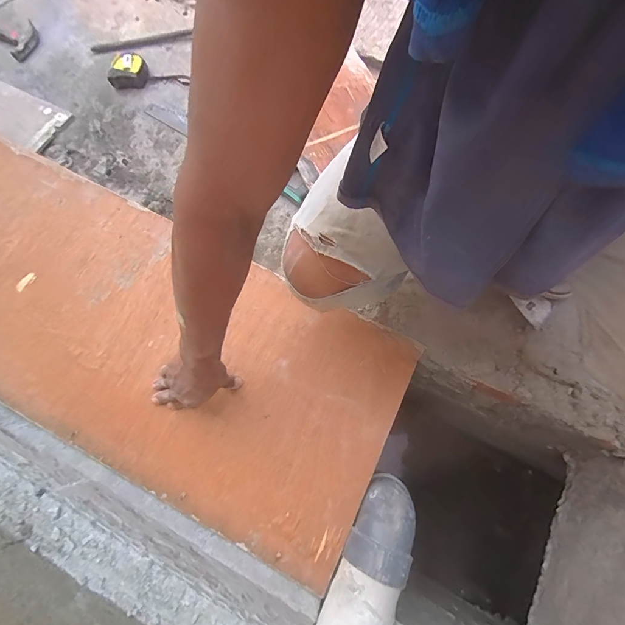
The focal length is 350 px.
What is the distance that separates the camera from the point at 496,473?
3.285ft

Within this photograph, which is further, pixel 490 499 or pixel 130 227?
pixel 490 499

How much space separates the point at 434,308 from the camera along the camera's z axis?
2.068 feet

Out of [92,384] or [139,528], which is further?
[92,384]

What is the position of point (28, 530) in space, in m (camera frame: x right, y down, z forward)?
(-0.353, 0.272, 0.426)

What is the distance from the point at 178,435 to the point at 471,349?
521 millimetres

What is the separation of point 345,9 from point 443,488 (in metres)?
1.140

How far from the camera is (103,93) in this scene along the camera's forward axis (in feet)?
2.704

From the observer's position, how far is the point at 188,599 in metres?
0.402

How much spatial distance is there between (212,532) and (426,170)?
564mm

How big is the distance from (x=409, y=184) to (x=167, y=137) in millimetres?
694

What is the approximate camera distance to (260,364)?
59.8cm

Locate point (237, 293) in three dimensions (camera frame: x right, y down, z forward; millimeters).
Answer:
(-86, -21, 400)

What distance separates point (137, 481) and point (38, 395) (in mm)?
225

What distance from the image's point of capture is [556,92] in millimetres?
175

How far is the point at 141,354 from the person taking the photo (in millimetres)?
601

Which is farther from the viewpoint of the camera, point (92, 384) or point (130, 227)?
point (130, 227)

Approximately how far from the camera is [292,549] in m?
0.502

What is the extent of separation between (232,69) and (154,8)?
983 millimetres

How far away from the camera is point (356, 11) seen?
0.673ft

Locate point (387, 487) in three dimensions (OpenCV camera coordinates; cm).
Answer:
(11.8, 27.6, 53.7)

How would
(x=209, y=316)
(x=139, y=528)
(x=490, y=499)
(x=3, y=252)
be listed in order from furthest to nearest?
(x=490, y=499) → (x=3, y=252) → (x=139, y=528) → (x=209, y=316)

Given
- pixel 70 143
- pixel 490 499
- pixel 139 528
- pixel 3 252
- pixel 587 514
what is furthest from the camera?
pixel 490 499
